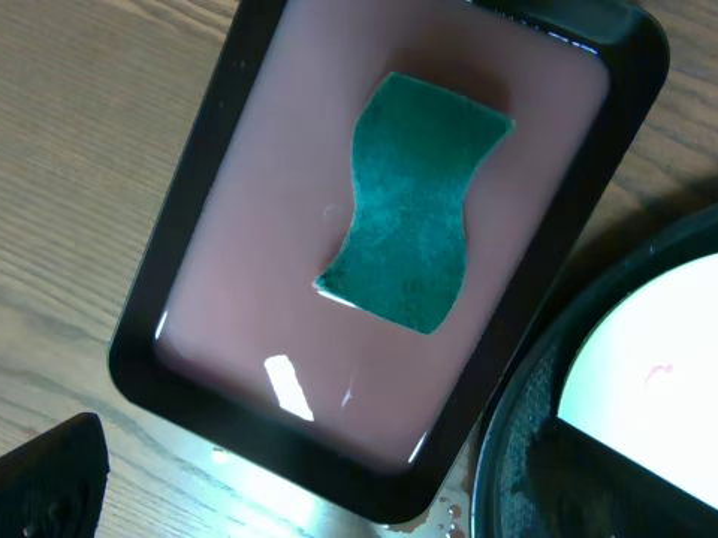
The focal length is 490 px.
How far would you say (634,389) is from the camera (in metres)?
0.27

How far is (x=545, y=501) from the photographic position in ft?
0.30

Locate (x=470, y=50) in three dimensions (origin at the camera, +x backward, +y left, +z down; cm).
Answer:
(-25.6, -5.7, -11.3)

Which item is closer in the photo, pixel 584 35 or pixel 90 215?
pixel 584 35

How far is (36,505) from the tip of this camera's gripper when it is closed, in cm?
4.7

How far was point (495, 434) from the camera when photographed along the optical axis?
0.27m

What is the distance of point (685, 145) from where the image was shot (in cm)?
26.1

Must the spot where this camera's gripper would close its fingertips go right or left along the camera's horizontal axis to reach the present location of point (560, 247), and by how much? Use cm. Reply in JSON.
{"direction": "right", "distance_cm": 10.7}

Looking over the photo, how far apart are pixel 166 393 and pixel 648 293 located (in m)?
0.26

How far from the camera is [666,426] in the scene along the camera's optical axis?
0.900ft

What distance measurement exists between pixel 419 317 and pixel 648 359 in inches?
4.97

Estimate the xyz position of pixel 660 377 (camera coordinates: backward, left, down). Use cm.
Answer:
(-27.0, -15.9, 5.8)

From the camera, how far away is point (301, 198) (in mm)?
271

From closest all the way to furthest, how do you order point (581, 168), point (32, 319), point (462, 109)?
point (462, 109) → point (581, 168) → point (32, 319)

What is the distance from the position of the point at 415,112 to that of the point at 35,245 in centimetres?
24.0

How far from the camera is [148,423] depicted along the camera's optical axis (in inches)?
11.67

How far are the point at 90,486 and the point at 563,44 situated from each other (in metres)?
0.28

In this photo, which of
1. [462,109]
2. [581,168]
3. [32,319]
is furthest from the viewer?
[32,319]

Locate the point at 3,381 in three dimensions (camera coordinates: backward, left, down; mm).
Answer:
(-297, 233, 74)

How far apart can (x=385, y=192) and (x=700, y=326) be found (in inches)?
7.02

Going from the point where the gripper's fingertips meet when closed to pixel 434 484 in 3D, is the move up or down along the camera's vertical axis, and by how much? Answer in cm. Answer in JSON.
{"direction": "down", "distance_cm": 8.1}

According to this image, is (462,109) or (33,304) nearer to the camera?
(462,109)

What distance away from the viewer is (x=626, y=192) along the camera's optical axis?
26.5 centimetres

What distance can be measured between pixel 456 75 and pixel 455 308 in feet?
0.41

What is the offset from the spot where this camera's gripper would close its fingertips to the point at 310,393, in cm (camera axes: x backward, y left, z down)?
(-19.3, 2.0, 4.0)

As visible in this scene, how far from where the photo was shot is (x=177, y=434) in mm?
297
